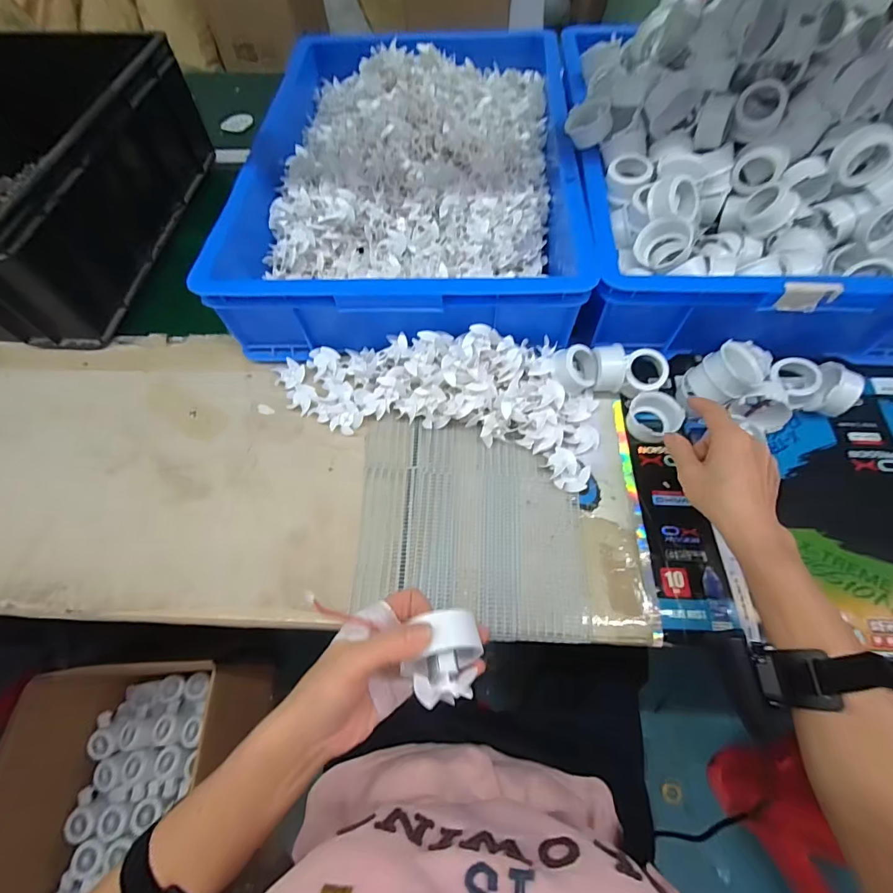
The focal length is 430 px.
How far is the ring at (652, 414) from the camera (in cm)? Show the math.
Edge pixels: (625, 417), (685, 417)
Actual size ≈ 6.6 cm
Size in pixels = 685 − 625 = 60 px
Distance from the camera = focal length × actual size / size in pixels = 430 × 6.6 / 60 = 47.3 cm
